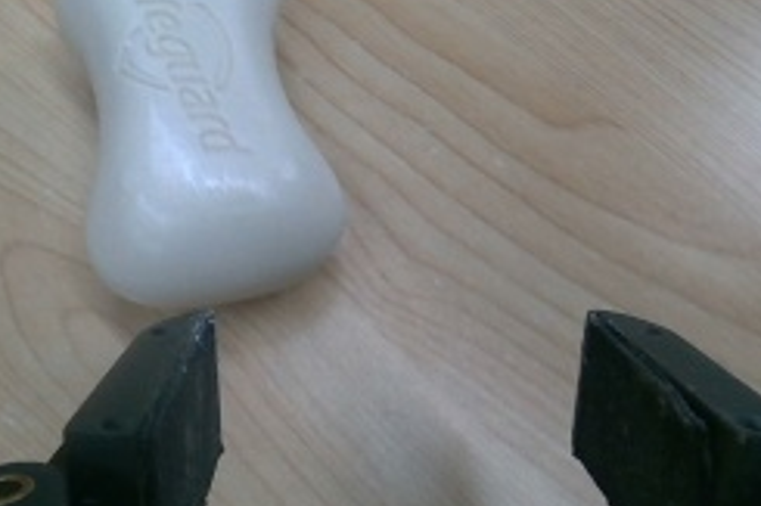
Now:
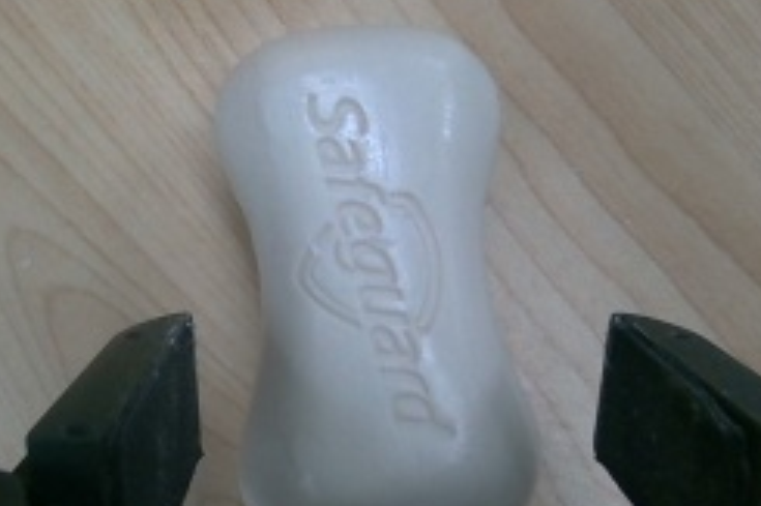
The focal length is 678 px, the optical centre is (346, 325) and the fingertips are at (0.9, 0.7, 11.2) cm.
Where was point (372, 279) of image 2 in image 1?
[176, 58]
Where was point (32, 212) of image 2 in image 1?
out of view
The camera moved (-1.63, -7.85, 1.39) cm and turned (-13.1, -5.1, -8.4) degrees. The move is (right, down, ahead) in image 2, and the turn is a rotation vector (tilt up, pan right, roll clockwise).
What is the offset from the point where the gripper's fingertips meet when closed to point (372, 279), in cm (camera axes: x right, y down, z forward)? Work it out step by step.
In image 1: (176, 58)
Lens distortion: small
Corrected for the turn = (176, 58) rotated by (13.1, 5.1, 8.4) degrees = (278, -157)
Disparity in y = -157 - 279 = -436 px
Pixels from centre = -157 - 325 = -482 px
Depth = (focal length · move down - pixels from centre · move ahead) / disparity = (678 · (-7.85) - (-482) · 1.39) / (-436) = (-5322.3 - (-669.98)) / (-436) = -4652.32 / (-436) = 10.7 cm
Right of the camera = (x - centre x) · depth / focal length = (372 - 346) · 10.7 / 678 = 0.4 cm
Down from the camera = (y - centre y) · depth / focal length = (279 - 325) · 10.7 / 678 = -0.7 cm
Offset = (right, down, depth) - fingertips = (0.4, -0.7, 10.7) - (0.9, 0.7, 11.2) = (-0.5, -1.4, -0.5) cm
If I closed now, would that point be between the fingertips? maybe
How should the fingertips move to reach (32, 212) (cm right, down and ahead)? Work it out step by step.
In image 1: out of view, so can't triangulate
Estimated depth ≈ 13.9 cm
Right of the camera = (x - centre x) · depth / focal length = (32 - 346) · 13.9 / 678 = -6.4 cm
Down from the camera = (y - centre y) · depth / focal length = (212 - 325) · 13.9 / 678 = -2.3 cm
Offset = (right, down, depth) - fingertips = (-6.4, -2.3, 13.9) - (0.9, 0.7, 11.2) = (-7.3, -3.0, 2.7) cm
If I closed now, would that point be between the fingertips? no
